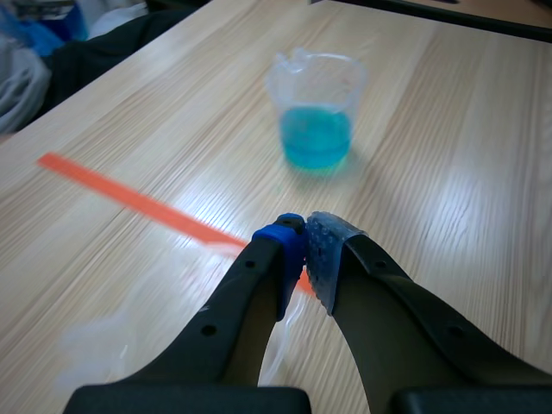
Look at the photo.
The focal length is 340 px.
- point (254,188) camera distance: 348 mm
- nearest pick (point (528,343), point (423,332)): point (423,332)
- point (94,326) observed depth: 265 mm
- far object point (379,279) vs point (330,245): point (330,245)
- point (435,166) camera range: 363 mm
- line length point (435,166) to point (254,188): 195 mm
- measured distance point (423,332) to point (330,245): 45 mm
